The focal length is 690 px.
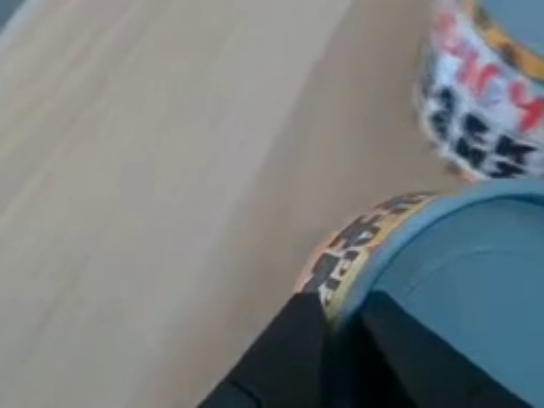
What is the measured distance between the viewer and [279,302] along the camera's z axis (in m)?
0.161

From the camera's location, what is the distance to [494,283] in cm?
11.2

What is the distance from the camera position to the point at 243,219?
6.64 inches

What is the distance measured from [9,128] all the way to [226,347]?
0.271 ft

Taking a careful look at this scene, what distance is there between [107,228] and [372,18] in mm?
91

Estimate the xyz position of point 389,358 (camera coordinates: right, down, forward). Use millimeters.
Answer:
(14, 18, 79)

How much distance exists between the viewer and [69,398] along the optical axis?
15.4 centimetres

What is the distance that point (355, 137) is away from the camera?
17.6cm

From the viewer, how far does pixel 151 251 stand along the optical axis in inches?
6.56

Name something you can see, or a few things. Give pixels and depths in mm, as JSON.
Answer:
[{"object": "grey-topped can", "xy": [523, 332], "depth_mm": 113}]

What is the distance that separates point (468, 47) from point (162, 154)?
7.9cm

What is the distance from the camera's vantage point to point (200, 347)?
0.157 metres

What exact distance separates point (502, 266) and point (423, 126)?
70mm

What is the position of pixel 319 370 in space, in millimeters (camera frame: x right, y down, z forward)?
(5, 19, 77)

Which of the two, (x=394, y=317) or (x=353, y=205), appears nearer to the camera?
(x=394, y=317)

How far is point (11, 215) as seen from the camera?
0.172m

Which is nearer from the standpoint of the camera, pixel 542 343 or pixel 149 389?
pixel 542 343

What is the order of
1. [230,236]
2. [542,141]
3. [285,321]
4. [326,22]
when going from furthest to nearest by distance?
[326,22] → [230,236] → [542,141] → [285,321]
